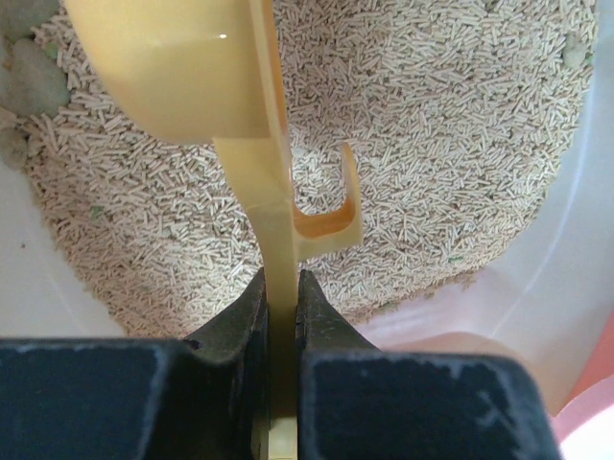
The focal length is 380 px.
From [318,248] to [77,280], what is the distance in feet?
0.440

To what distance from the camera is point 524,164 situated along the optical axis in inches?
7.23

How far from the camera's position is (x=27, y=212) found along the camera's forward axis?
0.154 metres

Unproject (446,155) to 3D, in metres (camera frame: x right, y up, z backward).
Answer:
(0.068, 0.037, -0.181)

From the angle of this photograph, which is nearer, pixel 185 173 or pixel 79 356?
pixel 79 356

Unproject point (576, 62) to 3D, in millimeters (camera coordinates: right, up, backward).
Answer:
(117, 74, -161)

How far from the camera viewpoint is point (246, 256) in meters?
0.191

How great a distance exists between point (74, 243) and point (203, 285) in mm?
62

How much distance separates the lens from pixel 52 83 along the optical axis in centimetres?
13.6

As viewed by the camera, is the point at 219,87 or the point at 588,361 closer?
the point at 219,87

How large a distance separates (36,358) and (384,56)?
0.156m

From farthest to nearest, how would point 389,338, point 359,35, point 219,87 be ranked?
point 389,338 > point 359,35 > point 219,87

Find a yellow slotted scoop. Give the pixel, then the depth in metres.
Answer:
(273, 221), 0.095 metres

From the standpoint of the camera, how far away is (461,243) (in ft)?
0.693

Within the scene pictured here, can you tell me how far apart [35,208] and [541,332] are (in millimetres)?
273

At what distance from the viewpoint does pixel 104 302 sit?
0.198 m

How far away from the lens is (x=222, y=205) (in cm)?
17.5

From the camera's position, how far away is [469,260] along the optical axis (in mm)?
229
